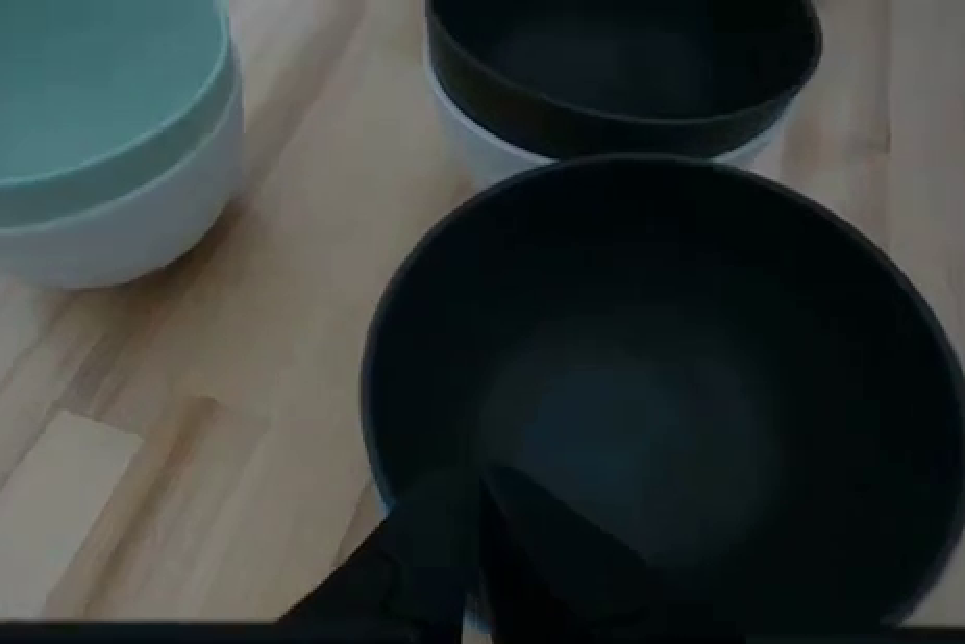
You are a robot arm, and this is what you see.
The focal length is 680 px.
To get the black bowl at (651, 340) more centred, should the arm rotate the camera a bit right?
yes
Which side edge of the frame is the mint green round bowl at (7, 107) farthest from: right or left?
right
